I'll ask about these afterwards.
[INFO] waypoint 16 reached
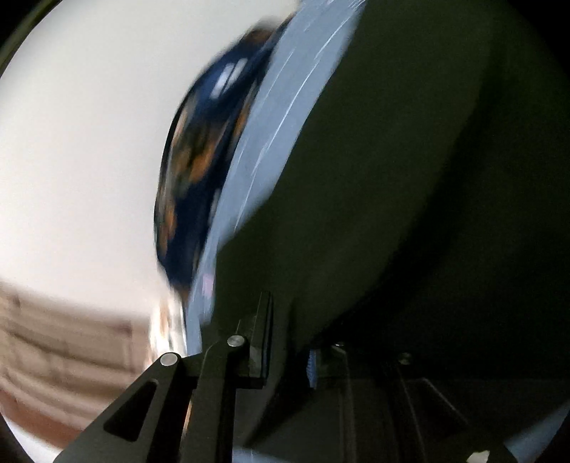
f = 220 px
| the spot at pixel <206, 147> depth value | 39 cm. |
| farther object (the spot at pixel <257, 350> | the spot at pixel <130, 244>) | The spot at pixel <130, 244>. |
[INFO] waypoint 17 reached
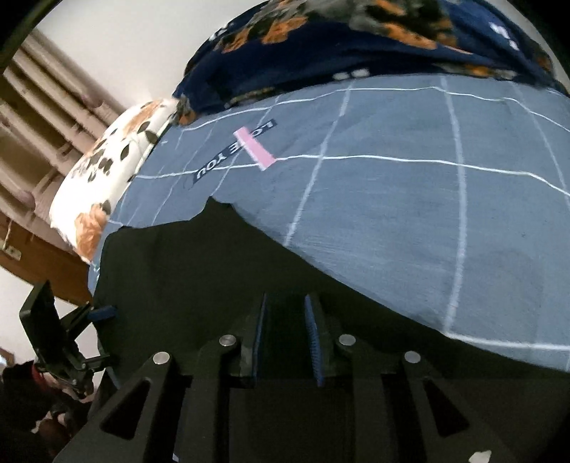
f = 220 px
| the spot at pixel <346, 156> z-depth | 18 cm. |
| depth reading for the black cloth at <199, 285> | 16 cm. |
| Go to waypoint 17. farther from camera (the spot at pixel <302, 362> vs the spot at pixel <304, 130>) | The spot at pixel <304, 130>. |
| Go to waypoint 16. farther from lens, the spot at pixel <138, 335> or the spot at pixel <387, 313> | The spot at pixel <138, 335>. |
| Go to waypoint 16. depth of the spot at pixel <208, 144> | 38 cm. |
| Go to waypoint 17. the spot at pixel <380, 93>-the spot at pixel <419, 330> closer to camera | The spot at pixel <419, 330>. |
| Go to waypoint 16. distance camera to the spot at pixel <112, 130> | 41 cm. |
